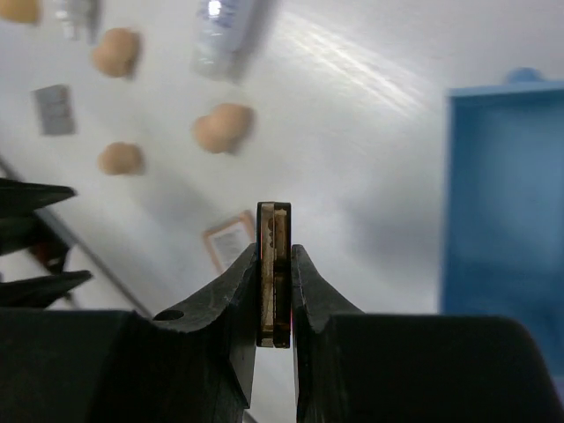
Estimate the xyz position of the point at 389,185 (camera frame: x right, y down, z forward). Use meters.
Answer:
(0.084, -0.020, 0.290)

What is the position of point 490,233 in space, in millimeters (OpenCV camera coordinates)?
(151, 19, 258)

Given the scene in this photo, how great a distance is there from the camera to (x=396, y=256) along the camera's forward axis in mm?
301

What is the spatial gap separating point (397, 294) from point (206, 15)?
0.959ft

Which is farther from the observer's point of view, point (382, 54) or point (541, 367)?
point (382, 54)

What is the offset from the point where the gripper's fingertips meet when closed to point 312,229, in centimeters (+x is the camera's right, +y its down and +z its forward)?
(2.8, 0.1, 18.7)

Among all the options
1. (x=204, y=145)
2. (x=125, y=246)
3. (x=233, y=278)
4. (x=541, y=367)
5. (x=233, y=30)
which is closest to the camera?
(x=541, y=367)

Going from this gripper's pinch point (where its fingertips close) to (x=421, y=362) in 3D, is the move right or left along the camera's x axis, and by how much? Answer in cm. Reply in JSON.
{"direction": "right", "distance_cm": 1.8}

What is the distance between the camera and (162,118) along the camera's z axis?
0.40m

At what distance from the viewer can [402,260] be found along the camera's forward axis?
0.30 metres

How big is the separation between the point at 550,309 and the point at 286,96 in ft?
0.89

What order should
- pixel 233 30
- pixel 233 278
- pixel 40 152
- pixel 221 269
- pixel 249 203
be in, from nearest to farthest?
pixel 233 278 → pixel 233 30 → pixel 249 203 → pixel 221 269 → pixel 40 152

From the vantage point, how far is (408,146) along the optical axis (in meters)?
0.28

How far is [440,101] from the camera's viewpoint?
0.845 feet

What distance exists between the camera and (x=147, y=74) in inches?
15.46

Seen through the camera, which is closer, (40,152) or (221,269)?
(221,269)

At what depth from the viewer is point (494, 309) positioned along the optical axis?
0.883ft

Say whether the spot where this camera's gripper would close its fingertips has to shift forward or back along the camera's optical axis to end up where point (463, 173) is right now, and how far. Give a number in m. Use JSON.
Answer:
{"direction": "forward", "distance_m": 0.109}

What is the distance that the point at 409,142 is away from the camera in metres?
0.28

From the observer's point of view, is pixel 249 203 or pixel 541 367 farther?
pixel 249 203

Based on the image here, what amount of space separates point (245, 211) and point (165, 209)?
12.4 centimetres

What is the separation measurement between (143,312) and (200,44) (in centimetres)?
38.5

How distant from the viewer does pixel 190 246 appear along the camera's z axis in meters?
0.42

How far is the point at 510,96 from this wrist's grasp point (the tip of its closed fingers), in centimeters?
15.7

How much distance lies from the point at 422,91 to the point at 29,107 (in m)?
0.57

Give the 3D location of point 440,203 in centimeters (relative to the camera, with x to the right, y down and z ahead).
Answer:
(12.0, -0.5, 27.4)

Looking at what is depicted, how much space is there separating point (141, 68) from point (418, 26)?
302 mm
